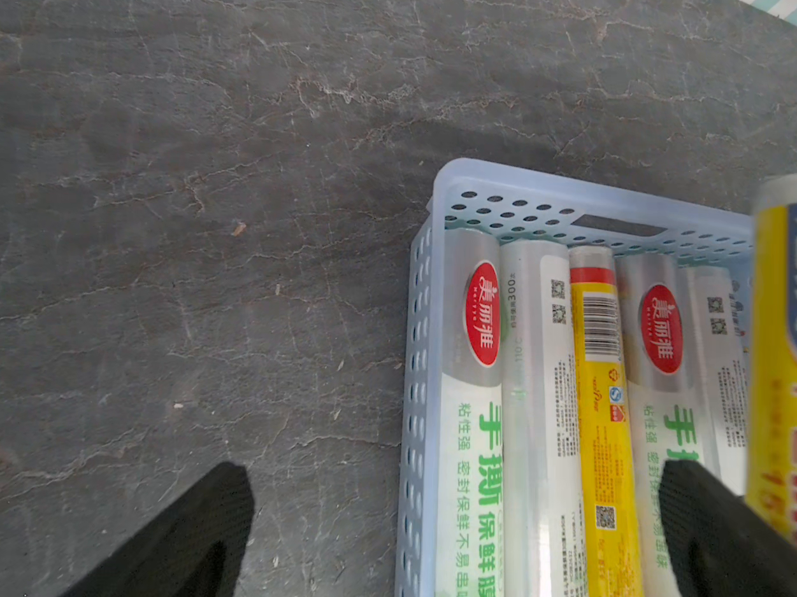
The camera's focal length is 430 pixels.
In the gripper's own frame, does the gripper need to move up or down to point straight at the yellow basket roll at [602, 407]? Down
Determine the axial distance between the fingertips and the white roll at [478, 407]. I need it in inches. 3.8 in
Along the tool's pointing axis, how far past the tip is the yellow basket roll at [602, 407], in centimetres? 12.1 cm
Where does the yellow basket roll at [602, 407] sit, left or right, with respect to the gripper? Right
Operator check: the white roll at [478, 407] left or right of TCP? Right
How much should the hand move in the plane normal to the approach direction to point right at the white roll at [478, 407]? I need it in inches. Right: 0.6 in, down: 3.0 in
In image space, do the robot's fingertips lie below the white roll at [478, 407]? Yes
